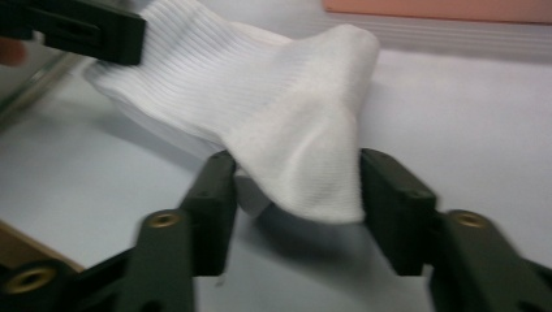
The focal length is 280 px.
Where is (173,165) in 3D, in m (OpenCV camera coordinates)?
(-0.049, 0.005, 0.136)

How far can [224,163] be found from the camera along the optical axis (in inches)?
3.41

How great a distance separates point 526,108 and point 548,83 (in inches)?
0.76

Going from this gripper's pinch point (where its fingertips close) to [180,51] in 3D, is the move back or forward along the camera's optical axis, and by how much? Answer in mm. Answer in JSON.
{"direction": "forward", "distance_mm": 19}

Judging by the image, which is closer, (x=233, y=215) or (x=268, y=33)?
(x=233, y=215)

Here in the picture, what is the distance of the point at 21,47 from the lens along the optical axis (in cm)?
13.4

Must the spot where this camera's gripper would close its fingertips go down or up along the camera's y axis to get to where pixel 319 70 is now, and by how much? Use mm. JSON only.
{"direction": "up", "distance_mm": 37}

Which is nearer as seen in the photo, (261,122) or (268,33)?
(261,122)

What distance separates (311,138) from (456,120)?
0.258 ft

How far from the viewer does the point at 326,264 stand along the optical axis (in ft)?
0.32

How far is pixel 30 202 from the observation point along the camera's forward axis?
0.14 m

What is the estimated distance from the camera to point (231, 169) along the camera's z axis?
8.4cm

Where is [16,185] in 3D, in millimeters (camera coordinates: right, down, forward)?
(-135, 15, 146)

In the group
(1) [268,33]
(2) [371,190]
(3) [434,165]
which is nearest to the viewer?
(2) [371,190]

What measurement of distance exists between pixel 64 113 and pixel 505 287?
217 millimetres

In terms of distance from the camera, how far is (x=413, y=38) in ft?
0.52

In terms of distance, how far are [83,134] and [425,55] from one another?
0.19 metres

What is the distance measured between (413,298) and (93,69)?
161 millimetres

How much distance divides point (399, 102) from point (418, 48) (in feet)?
0.14

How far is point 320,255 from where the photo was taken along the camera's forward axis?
101 millimetres

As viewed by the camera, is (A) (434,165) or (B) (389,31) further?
(B) (389,31)

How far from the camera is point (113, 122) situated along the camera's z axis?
162mm

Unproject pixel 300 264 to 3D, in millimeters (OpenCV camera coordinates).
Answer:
(9, 39, 100)

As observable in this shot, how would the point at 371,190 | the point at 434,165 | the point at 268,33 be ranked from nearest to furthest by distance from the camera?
1. the point at 371,190
2. the point at 434,165
3. the point at 268,33

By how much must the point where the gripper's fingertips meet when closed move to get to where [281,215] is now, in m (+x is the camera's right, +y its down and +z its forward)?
(-0.006, 0.017, 0.000)

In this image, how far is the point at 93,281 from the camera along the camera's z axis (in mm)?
56

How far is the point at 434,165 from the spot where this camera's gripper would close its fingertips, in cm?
5.5
